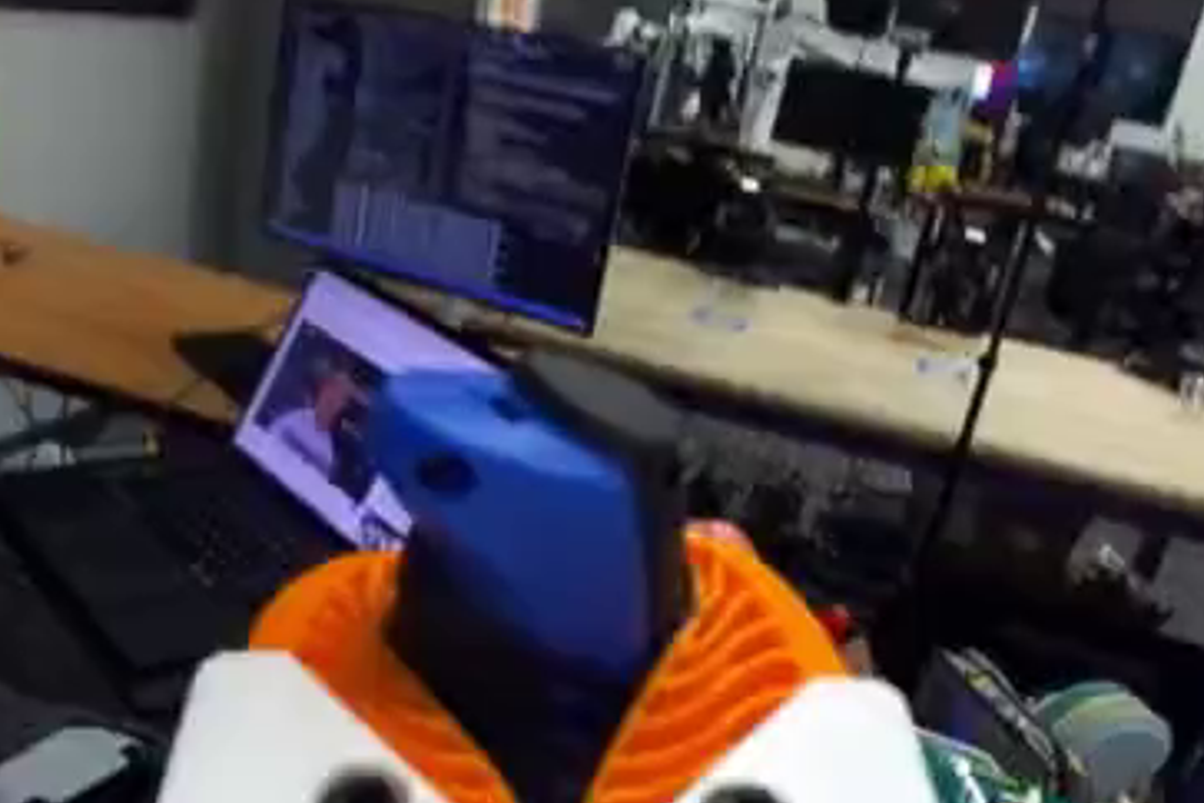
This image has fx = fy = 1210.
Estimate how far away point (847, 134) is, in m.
4.788
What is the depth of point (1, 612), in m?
2.280
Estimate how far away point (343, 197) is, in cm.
175.5
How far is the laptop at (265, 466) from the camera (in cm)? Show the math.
Physical size ~ 38.9 cm
Edge pixels: (53, 605), (456, 342)
Apparent size = sqrt((456 - 53)**2 + (605 - 342)**2) = 481 px
Distance = focal length * physical size / apparent size = 1210 * 38.9 / 481 = 97.9 cm
